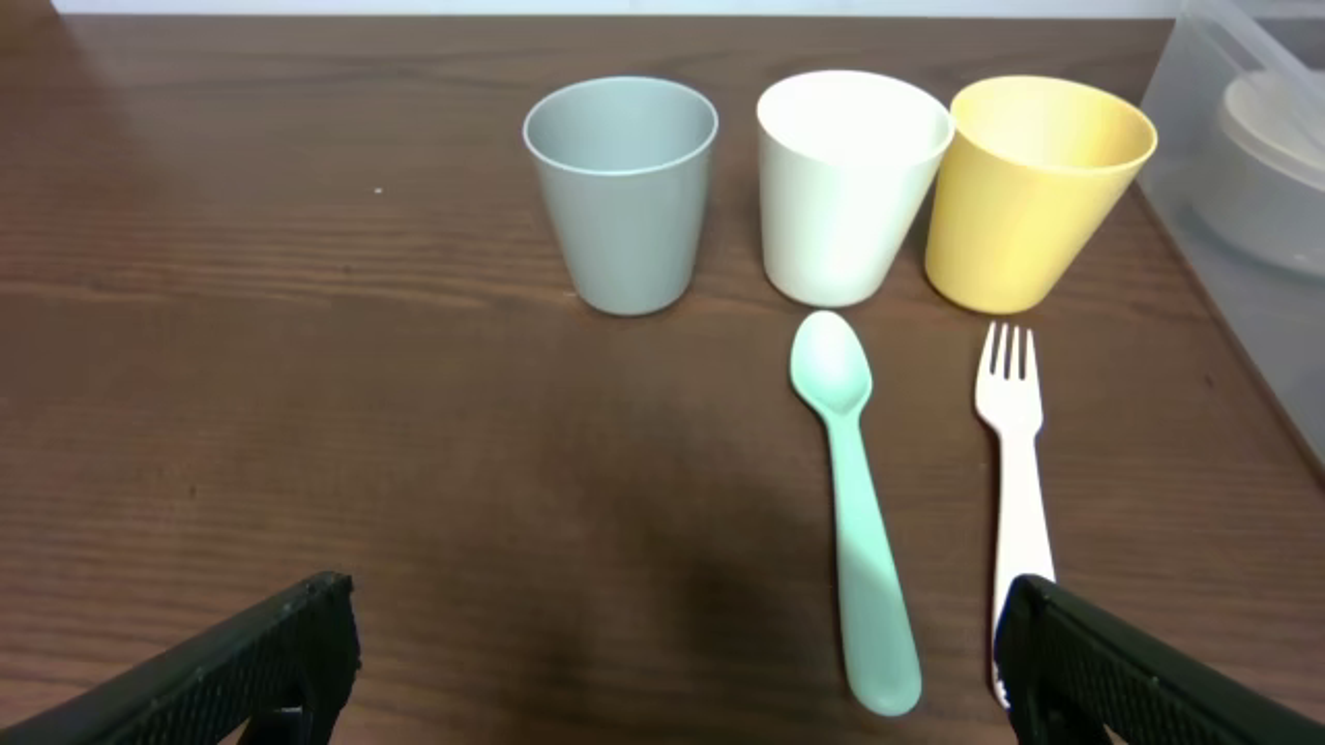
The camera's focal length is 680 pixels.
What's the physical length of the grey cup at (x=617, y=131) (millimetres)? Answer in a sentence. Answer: My estimate is 102 mm.
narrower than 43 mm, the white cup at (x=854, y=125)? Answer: no
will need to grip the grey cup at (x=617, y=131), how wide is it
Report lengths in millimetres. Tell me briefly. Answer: 64 mm wide.
